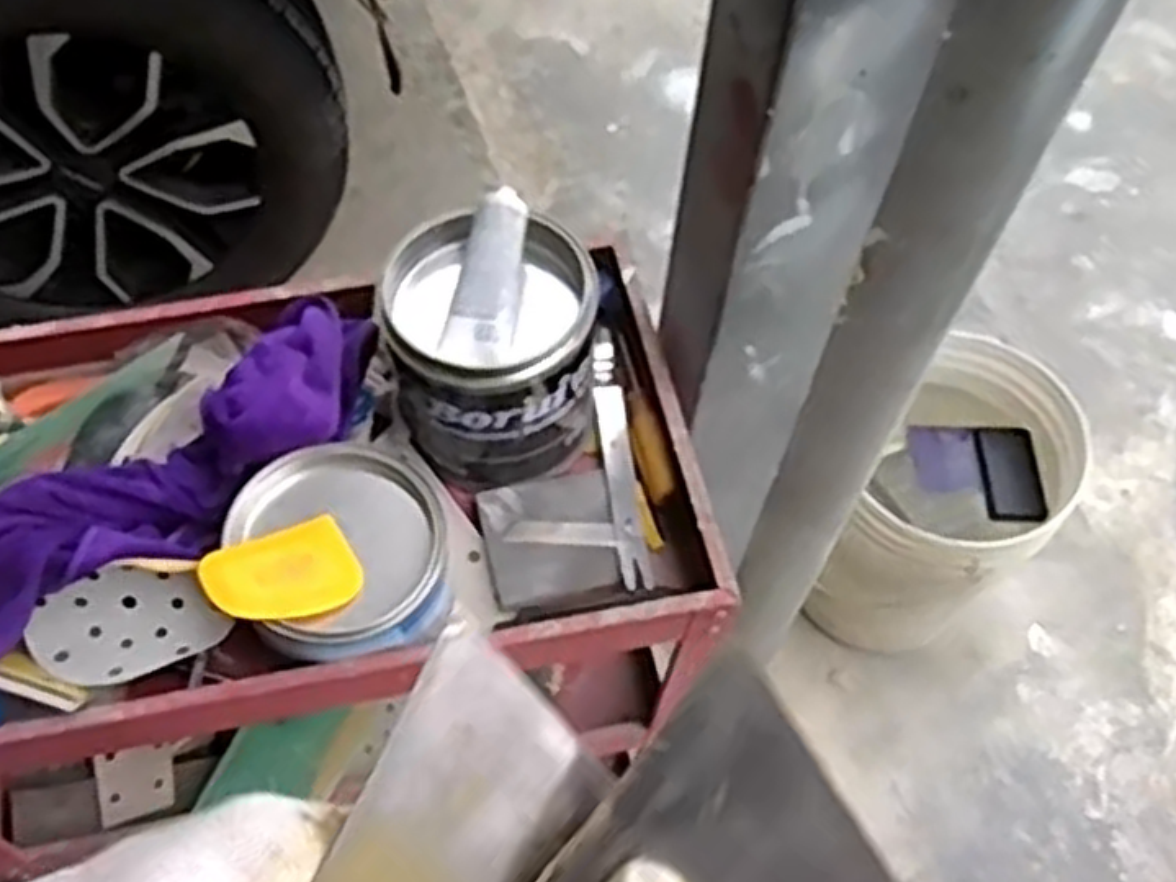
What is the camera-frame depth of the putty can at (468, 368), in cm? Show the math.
Edge pixels: (491, 197), (491, 489)
True size parallel to the image plane: about 22.2 cm
Size in the image = 489 - 197 = 292 px
Focal length: about 1130 px
Distance = focal length * true size / size in the image = 1130 * 22.2 / 292 = 85.9 cm
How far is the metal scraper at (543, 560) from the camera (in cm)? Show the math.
Edge pixels: (536, 479), (559, 610)
True size parallel to the image plane: about 10.3 cm
Size in the image = sqrt((559 - 536)^2 + (610 - 479)^2) = 133 px
Distance = focal length * true size / size in the image = 1130 * 10.3 / 133 = 87.5 cm
